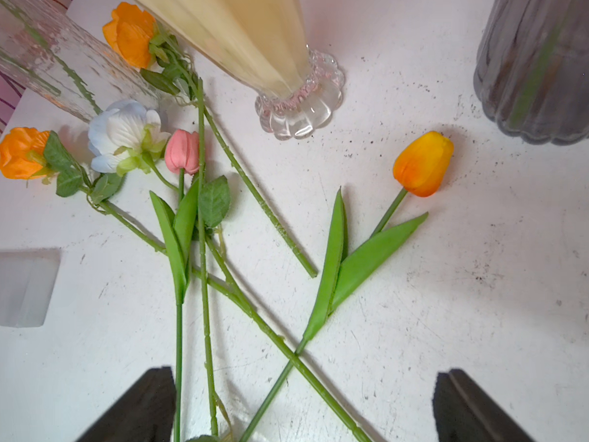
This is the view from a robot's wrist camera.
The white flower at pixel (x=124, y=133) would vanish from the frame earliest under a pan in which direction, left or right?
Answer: right
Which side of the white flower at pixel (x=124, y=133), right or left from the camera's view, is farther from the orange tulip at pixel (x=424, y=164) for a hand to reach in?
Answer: left
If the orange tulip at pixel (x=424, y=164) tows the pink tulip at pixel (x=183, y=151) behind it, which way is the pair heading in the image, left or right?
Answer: right
